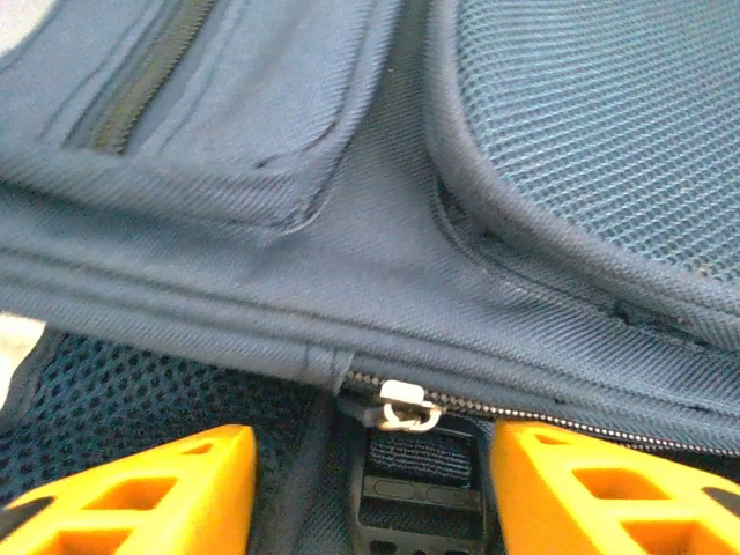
[request] Depth of the black strap buckle at pixel x=420, y=488 from the viewer (centimetres)?
[reply] 8.4
[request] Needed: the hand-frame displacement taking the fingertips to the metal zipper slider at pixel x=407, y=413. I need it in centimetres.
[reply] 0.7 to the right, 1.7 up, 1.0 back
[request] The black strap buckle at pixel x=420, y=488 sideways from the fingers: how far (centimetres)?
[reply] 1.0 to the right
